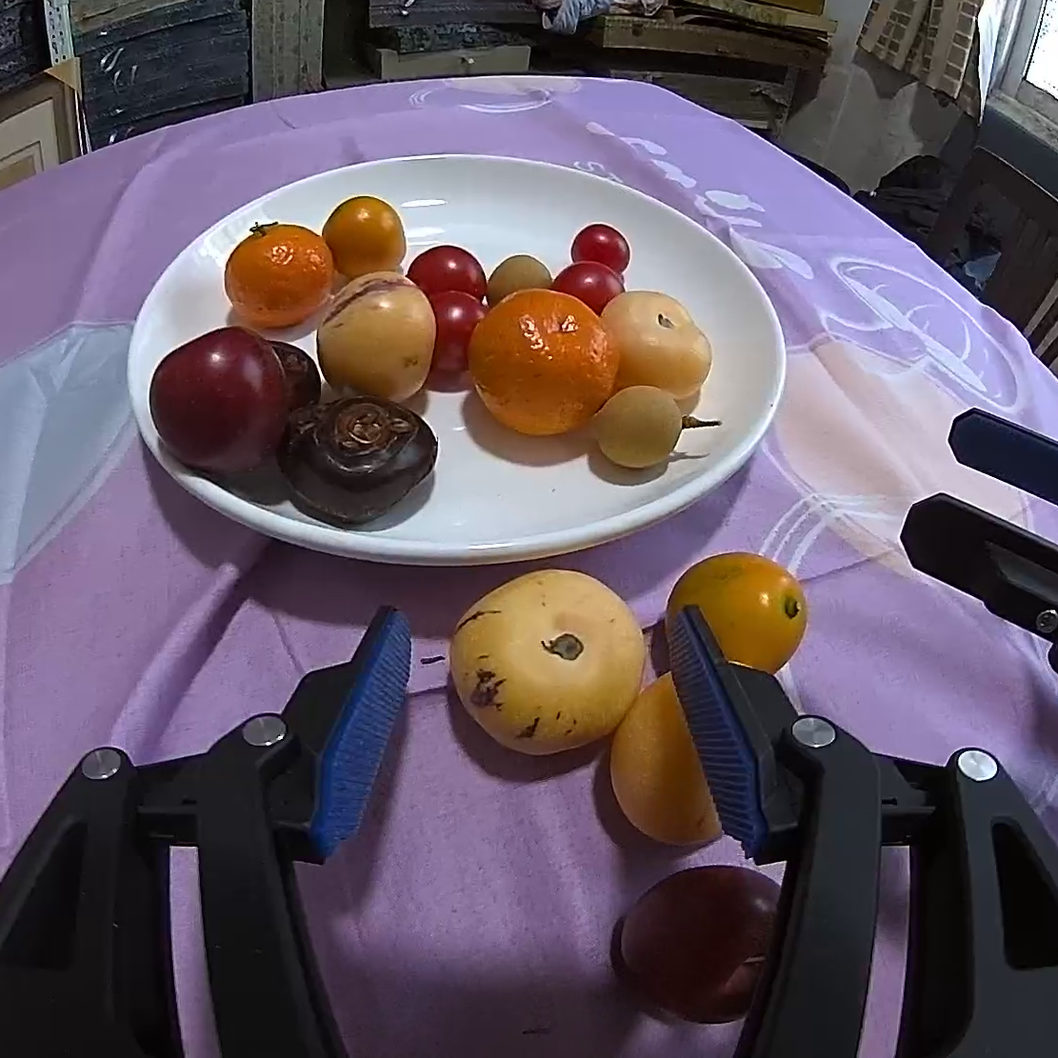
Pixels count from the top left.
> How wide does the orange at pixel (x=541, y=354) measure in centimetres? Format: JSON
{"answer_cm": 4.5}
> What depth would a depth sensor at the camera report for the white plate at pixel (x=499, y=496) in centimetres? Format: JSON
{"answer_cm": 18.3}
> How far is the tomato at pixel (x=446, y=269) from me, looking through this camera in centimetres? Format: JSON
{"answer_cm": 21.6}
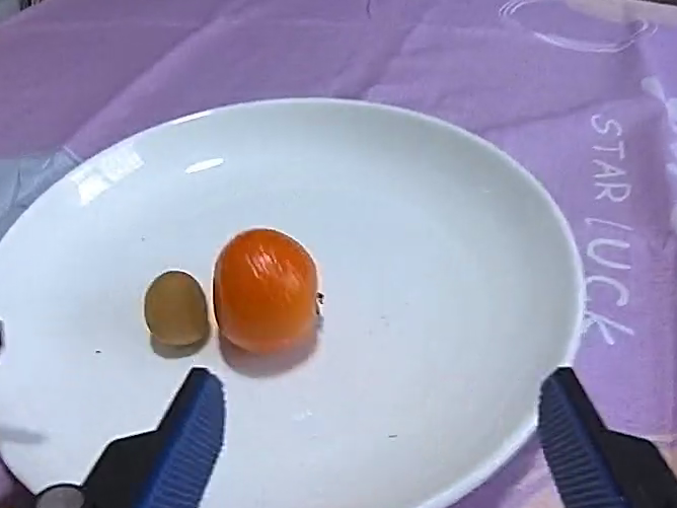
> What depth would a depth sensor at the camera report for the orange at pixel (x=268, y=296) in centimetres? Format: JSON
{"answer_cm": 22.1}
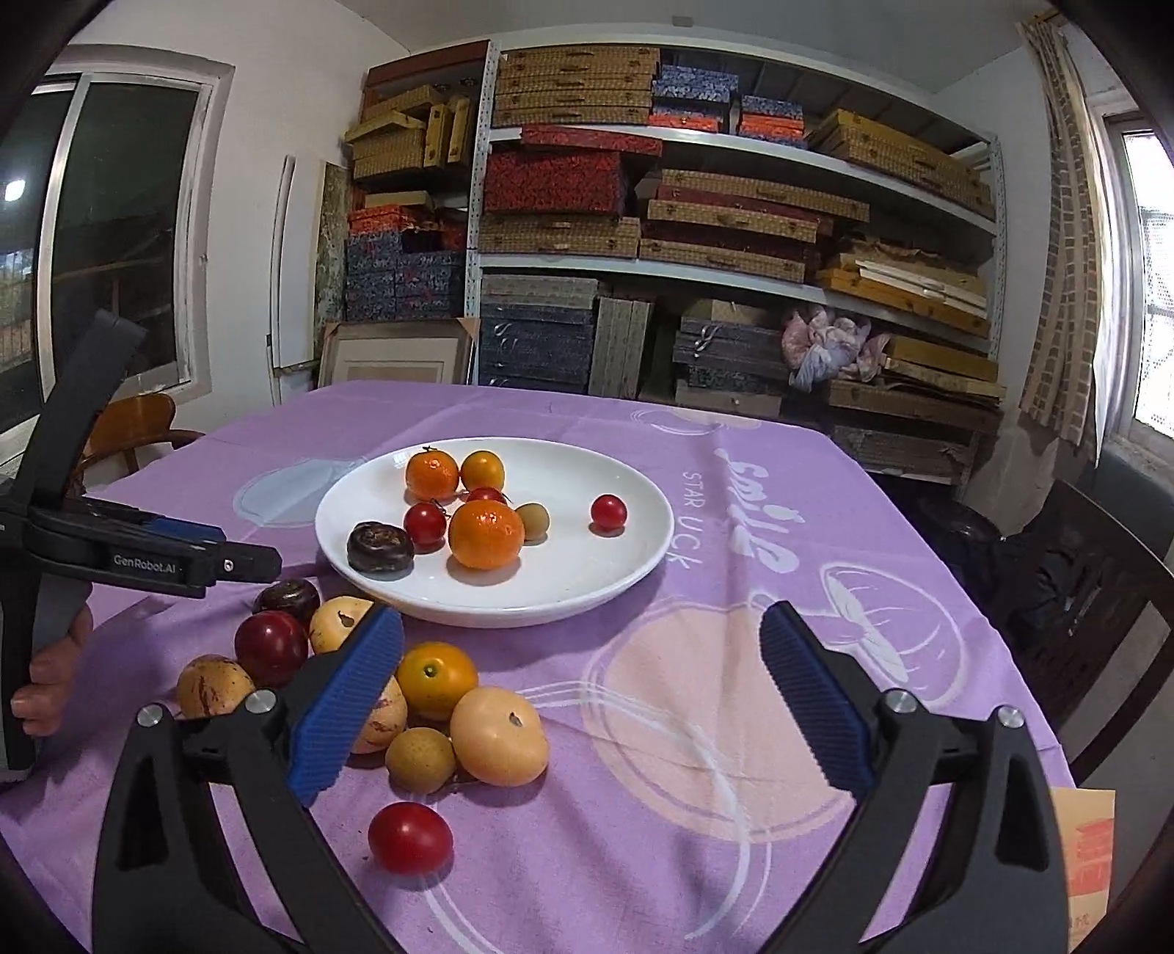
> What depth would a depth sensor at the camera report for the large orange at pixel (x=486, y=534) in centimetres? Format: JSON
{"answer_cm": 25.8}
